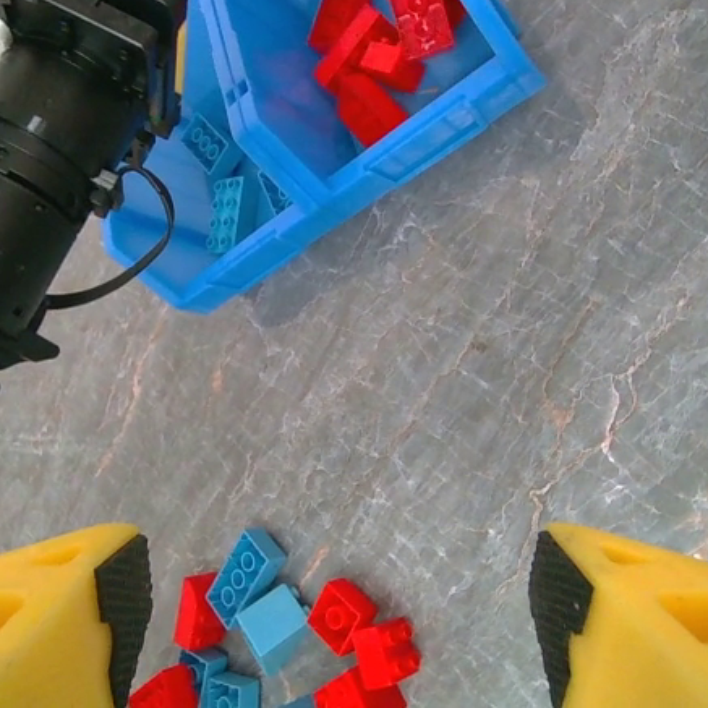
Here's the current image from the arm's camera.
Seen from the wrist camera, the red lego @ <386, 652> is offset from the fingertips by 0.03 m right.
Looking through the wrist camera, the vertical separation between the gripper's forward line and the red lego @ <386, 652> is 0.26 m down.
